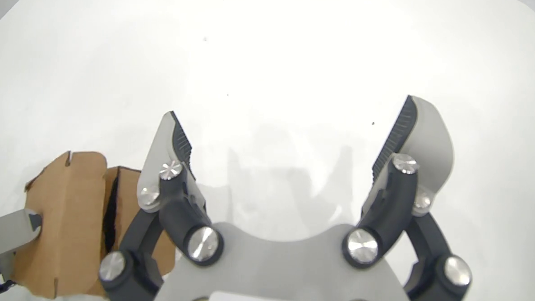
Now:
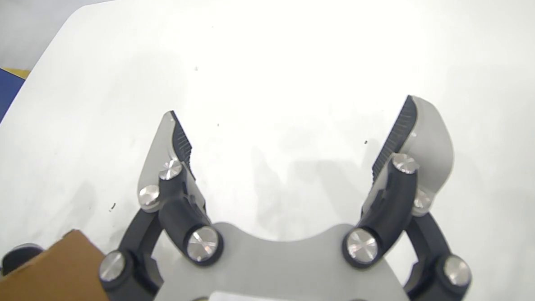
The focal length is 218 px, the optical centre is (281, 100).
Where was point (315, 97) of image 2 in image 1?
[321, 85]
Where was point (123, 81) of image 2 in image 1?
[117, 46]
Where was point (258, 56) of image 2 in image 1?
[268, 42]
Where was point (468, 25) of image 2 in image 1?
[455, 43]
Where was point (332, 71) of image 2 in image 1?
[338, 65]
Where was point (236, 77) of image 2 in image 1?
[245, 58]
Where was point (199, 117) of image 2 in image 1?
[204, 92]
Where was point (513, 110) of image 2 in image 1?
[486, 115]
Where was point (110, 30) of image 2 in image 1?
out of view
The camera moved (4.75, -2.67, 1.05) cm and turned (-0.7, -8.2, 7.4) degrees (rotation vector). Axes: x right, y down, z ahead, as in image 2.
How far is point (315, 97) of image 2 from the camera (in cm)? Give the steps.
Same point in image 1: (321, 85)
Lens distortion: small
Corrected for the turn = (321, 85) rotated by (0.7, 8.2, -7.4) degrees = (352, 74)
Parallax in x = 352 - 315 = 37 px
Pixels from centre = 352 - 281 = 71 px
Depth = (focal length × move right - pixels from centre × move ahead) / parallax = (218 × 4.75 - 71 × 1.05) / 37 = (1035.5 - 74.55) / 37 = 960.95 / 37 = 26.0 cm
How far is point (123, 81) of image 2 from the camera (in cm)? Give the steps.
Same point in image 1: (117, 46)
Lens distortion: too large to triangulate
Depth ≈ 36.4 cm
